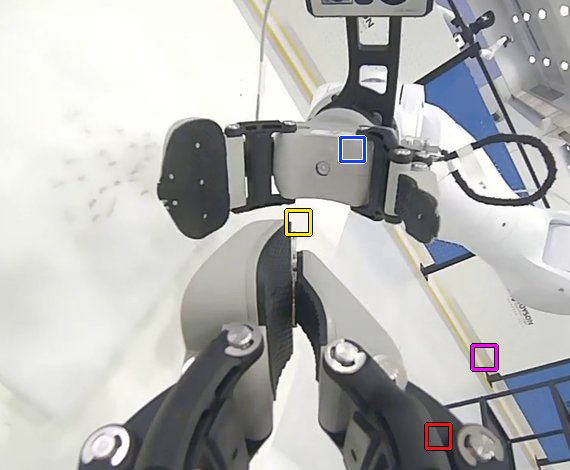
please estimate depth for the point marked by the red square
0.2ft.
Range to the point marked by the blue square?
0.7ft.
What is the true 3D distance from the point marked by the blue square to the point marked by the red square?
0.5ft.
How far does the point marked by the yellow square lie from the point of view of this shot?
1.7ft.
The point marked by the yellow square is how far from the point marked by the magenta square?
13.5ft.
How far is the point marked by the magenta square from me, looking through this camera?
12.5ft.
